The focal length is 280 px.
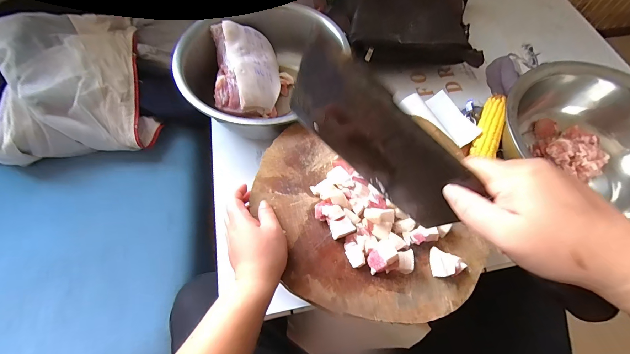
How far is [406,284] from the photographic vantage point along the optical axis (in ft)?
1.082

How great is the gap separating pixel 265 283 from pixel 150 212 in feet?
1.498

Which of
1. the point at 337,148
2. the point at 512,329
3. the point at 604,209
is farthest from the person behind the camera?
the point at 512,329

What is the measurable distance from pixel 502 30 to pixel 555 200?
0.693 meters

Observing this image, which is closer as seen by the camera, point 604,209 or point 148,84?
point 604,209

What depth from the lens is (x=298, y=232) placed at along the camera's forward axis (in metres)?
0.354

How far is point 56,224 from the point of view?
598 millimetres

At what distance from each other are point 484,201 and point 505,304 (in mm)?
298

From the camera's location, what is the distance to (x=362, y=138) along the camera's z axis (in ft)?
0.845

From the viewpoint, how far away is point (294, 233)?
35.2cm

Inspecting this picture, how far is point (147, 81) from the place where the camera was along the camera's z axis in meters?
0.665

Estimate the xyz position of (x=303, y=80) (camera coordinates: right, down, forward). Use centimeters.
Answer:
(-1.0, -8.6, 25.5)

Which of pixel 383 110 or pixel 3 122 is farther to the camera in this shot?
pixel 3 122

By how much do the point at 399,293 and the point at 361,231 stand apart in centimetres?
8.1

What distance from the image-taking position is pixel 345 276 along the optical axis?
1.087 feet

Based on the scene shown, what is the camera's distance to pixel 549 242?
6.63 inches

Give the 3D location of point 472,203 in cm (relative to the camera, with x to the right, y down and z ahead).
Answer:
(11.2, 1.9, 20.3)

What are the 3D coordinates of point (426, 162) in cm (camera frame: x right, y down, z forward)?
(8.8, -1.1, 22.4)

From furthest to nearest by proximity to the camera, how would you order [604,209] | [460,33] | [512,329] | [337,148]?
[460,33] → [512,329] → [337,148] → [604,209]

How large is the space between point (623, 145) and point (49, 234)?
3.623 ft

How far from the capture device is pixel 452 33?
0.546m

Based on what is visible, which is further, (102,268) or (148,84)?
(148,84)

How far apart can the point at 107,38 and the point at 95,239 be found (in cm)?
46.5
